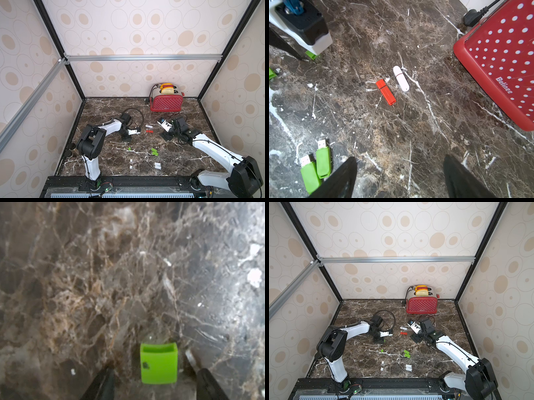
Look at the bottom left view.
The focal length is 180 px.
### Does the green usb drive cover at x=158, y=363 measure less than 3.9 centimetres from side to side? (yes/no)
Yes

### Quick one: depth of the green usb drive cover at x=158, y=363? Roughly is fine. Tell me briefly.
Around 9 centimetres.

